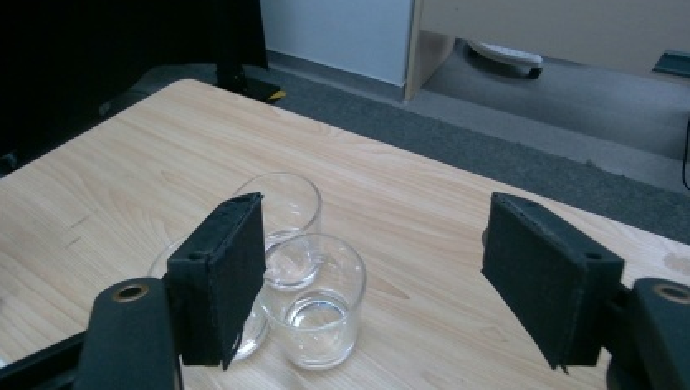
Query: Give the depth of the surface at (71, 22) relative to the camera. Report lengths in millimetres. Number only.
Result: 1109
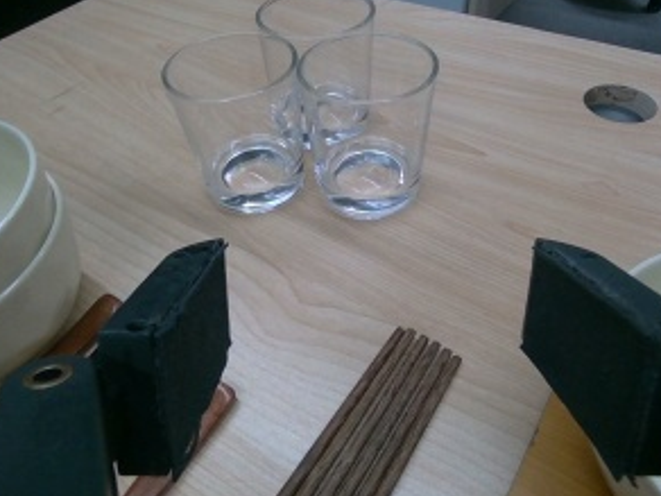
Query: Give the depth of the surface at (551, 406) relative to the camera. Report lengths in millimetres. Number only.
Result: 212
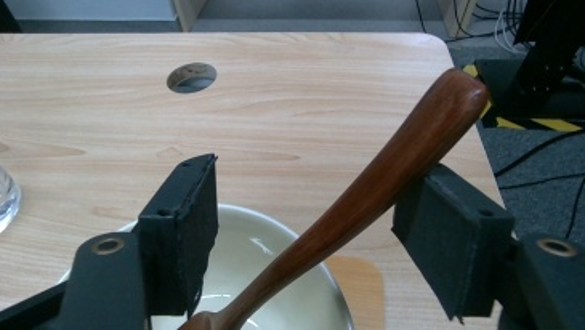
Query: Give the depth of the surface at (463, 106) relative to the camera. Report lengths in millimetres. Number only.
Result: 71
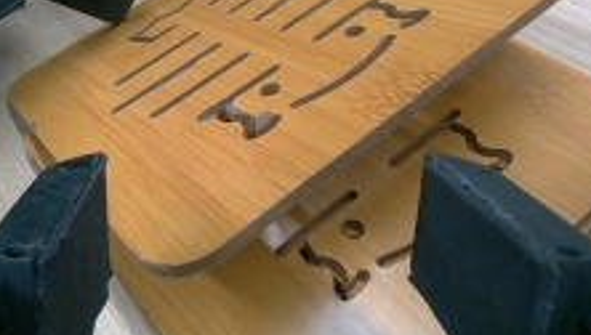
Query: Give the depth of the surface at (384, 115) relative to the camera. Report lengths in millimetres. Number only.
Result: 133
